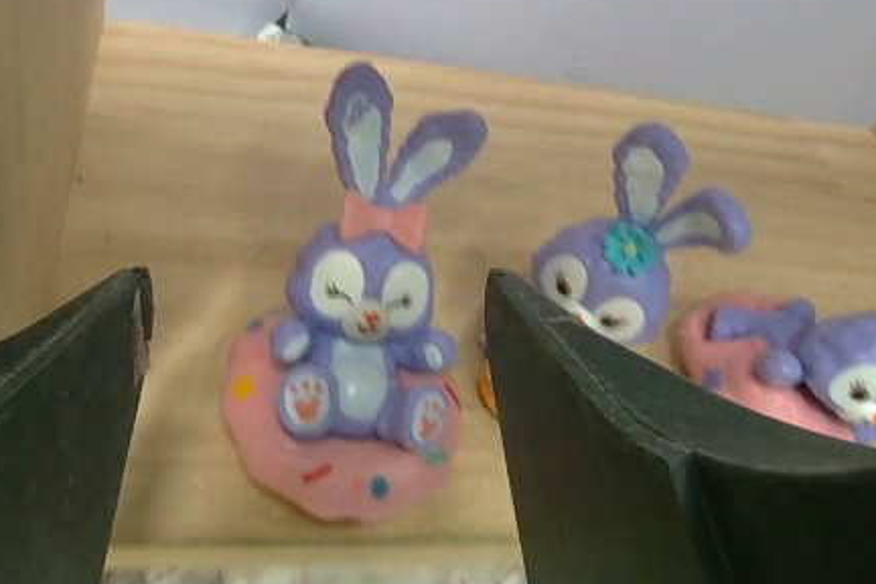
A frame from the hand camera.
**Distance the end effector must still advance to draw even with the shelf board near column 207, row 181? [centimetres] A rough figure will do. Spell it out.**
nine centimetres

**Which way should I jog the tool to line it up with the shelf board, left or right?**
left

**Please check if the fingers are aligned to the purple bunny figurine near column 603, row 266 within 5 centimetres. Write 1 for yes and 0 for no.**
0

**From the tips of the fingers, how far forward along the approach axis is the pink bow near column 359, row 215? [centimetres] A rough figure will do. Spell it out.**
four centimetres

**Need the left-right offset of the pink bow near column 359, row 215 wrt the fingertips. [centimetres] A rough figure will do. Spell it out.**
right by one centimetre

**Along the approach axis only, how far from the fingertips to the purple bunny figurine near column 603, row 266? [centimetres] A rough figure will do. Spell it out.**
three centimetres

